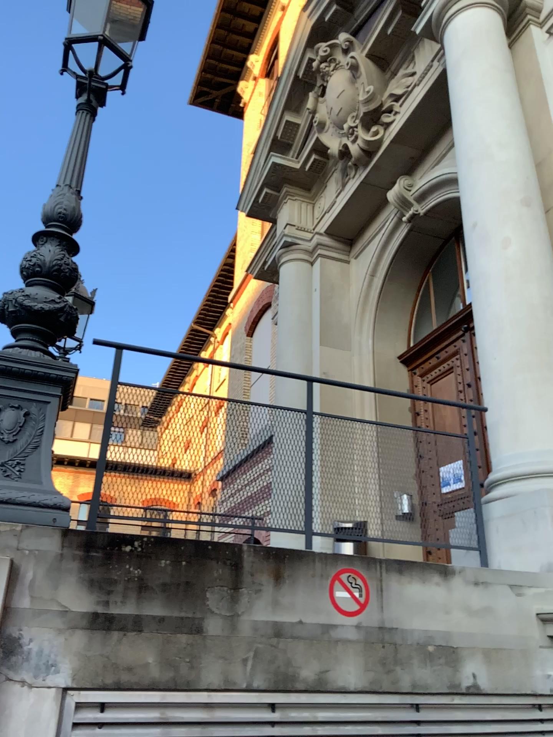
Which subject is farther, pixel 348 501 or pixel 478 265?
pixel 478 265

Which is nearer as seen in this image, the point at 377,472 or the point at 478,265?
the point at 377,472

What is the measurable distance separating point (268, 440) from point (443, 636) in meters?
1.26

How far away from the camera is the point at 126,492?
2.91 meters

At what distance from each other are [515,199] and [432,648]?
3149mm

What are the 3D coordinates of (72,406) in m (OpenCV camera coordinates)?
(-0.94, 0.21, 2.81)

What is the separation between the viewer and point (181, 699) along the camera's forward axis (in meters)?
2.30

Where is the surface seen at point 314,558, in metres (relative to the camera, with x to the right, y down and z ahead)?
(0.17, 0.86, 2.66)

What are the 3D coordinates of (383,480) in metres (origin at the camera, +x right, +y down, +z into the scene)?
(0.60, 0.67, 3.40)

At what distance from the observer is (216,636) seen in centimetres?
240

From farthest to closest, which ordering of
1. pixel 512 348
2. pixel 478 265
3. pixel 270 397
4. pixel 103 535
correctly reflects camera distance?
pixel 478 265
pixel 512 348
pixel 270 397
pixel 103 535

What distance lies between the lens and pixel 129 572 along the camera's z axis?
237 centimetres

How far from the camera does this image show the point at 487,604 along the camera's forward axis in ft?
9.36

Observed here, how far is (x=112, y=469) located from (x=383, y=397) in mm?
1582

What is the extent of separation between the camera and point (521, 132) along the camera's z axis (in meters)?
4.68

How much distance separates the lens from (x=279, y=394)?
337cm

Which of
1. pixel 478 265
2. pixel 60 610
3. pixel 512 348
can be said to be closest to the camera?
pixel 60 610

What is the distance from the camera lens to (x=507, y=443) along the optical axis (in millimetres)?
3820

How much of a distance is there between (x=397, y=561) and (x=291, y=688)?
0.77 metres

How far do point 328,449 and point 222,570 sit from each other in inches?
41.7

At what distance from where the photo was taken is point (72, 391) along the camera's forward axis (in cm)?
282

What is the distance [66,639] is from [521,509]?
8.36ft
